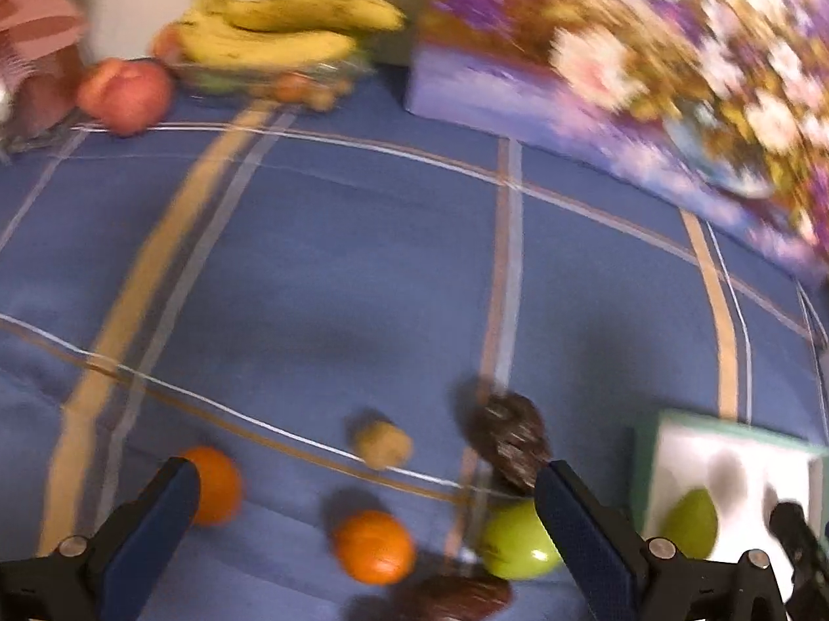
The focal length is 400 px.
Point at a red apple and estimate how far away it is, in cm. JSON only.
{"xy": [124, 92], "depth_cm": 27.0}
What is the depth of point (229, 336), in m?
0.228
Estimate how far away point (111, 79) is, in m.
0.268
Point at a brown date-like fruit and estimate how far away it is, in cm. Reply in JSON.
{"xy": [456, 606], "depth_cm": 15.1}
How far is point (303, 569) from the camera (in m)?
0.179
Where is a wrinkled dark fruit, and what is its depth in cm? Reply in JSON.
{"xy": [508, 440], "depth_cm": 18.4}
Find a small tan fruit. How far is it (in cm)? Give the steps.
Pixel: (381, 444)
Edge pixels: (364, 426), (401, 465)
Apparent size = √((401 - 364)² + (465 - 426)²) = 54 px
True size ≈ 2.8 cm
Depth = focal length × true size / apparent size = 400 × 2.8 / 54 = 20.7 cm
